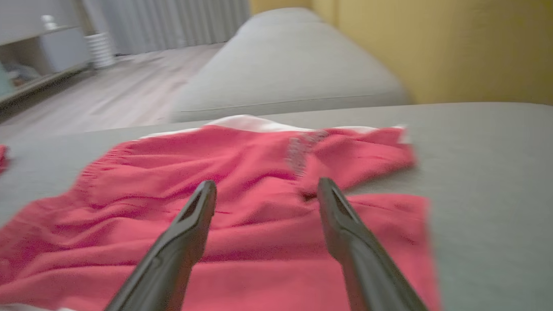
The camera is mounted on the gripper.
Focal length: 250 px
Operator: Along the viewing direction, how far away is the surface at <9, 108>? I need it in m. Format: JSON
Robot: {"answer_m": 1.98}
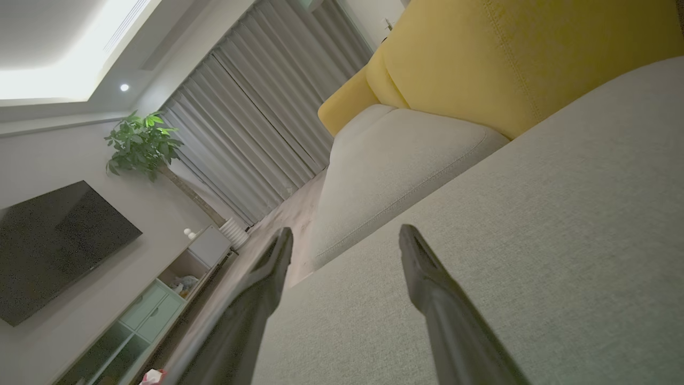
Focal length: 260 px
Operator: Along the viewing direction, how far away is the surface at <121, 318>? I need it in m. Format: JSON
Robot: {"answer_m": 1.79}
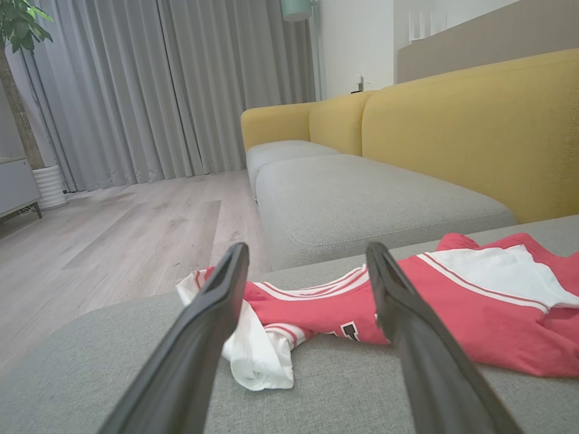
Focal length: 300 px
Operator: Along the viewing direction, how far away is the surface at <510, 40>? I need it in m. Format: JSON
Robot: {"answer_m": 0.99}
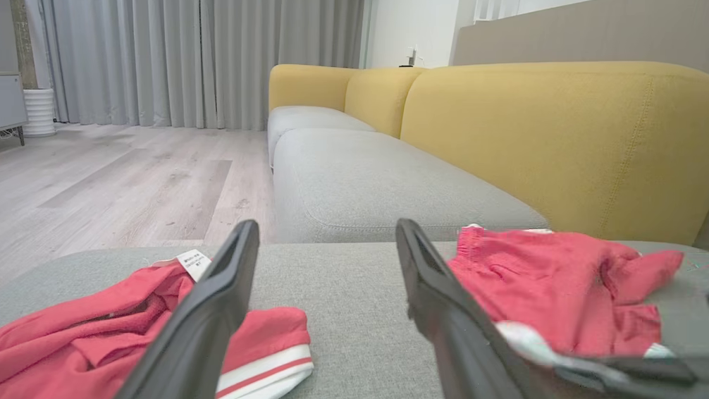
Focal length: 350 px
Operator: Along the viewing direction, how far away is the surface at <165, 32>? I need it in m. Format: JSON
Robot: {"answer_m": 3.04}
